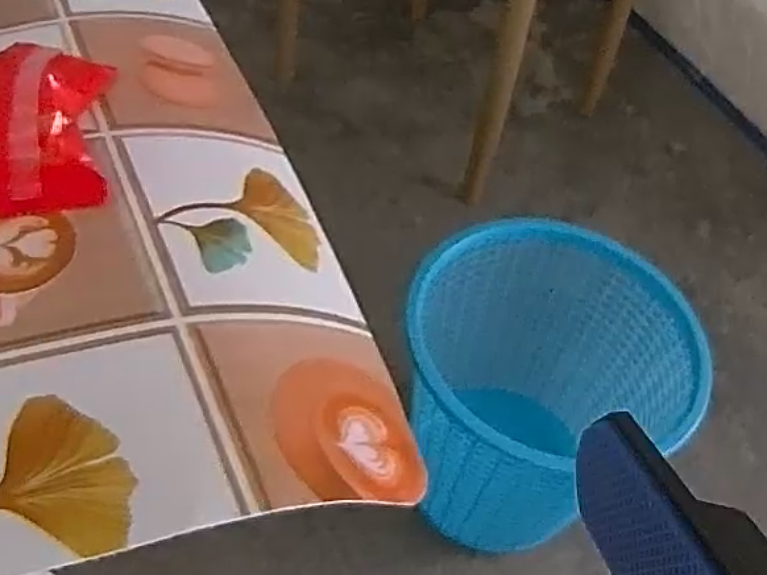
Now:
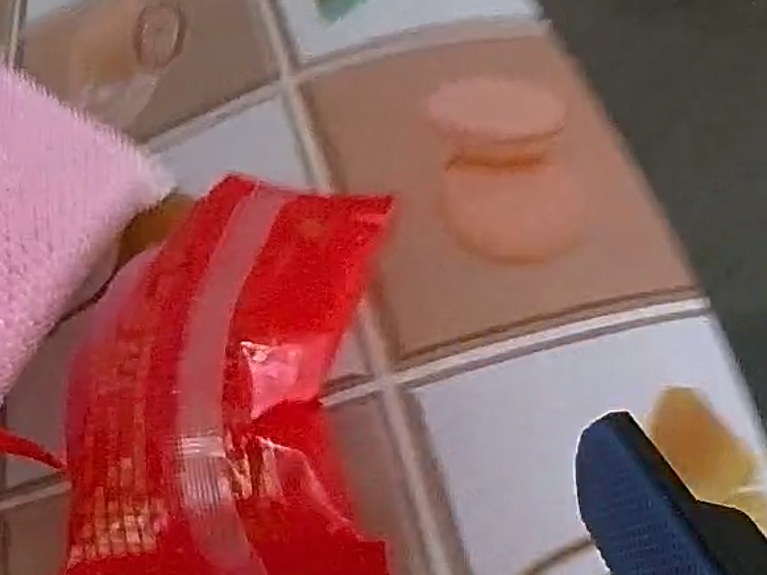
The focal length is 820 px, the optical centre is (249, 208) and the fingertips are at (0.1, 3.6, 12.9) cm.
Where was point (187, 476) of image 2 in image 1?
[12, 128]
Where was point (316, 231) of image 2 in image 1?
[76, 69]
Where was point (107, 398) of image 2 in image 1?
out of view
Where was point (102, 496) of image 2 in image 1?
out of view
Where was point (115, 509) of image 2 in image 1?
out of view
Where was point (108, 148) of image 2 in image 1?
out of view
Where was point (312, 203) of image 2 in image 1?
[74, 60]
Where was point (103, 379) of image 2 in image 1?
out of view
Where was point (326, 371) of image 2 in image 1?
[77, 119]
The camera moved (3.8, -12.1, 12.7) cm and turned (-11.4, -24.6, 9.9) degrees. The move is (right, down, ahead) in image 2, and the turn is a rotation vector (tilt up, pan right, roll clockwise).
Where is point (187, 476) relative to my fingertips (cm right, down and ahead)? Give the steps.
In image 1: (12, 128)
Lens distortion: small
Corrected for the turn = (12, 128) rotated by (11.4, 24.6, -9.9) degrees = (344, -26)
Parallax in y = -26 - 476 = -502 px
Pixels from centre = -26 - 208 = -234 px
Depth = (focal length × move down - pixels from centre × move ahead) / parallax = (820 × (-12.1) - (-234) × 12.7) / (-502) = (-9922 - (-2971.8)) / (-502) = -6950.2 / (-502) = 13.8 cm
Right of the camera ≈ -1.1 cm
Down from the camera ≈ 4.7 cm
From the fingertips = (right, down, depth) - fingertips = (-1.1, 4.7, 13.8) - (0.1, 3.6, 12.9) = (-1.2, 1.1, 0.9) cm
Between the fingers? maybe
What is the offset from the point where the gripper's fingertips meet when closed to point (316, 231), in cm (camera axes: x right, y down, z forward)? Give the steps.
In image 1: (76, 69)
Lens distortion: small
Corrected for the turn = (76, 69) rotated by (11.4, 24.6, -9.9) degrees = (396, -105)
Parallax in y = -105 - 231 = -336 px
Pixels from centre = -105 - 208 = -313 px
Depth = (focal length × move down - pixels from centre × move ahead) / parallax = (820 × (-12.1) - (-313) × 12.7) / (-336) = (-9922 - (-3975.1)) / (-336) = -5946.9 / (-336) = 17.7 cm
Right of the camera = (x - centre x) × depth / focal length = (316 - 249) × 17.7 / 820 = 1.4 cm
Down from the camera = (y - centre y) × depth / focal length = (231 - 208) × 17.7 / 820 = 0.5 cm
From the fingertips = (right, down, depth) - fingertips = (1.4, 0.5, 17.7) - (0.1, 3.6, 12.9) = (1.3, -3.1, 4.8) cm
Between the fingers? no
